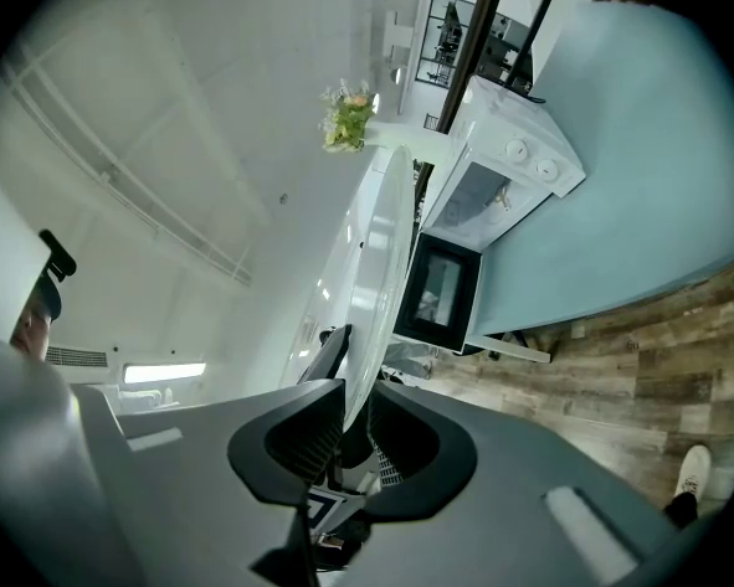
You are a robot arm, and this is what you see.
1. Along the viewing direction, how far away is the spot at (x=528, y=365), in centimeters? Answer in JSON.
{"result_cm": 92.9}
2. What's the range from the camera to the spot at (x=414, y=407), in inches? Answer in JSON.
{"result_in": 2.9}
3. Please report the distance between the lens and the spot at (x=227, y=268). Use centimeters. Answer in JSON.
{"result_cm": 259.9}
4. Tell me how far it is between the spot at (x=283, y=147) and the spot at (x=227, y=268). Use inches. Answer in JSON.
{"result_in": 91.0}
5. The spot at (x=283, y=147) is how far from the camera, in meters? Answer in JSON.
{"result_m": 2.603}
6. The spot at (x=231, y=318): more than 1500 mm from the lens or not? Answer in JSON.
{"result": true}
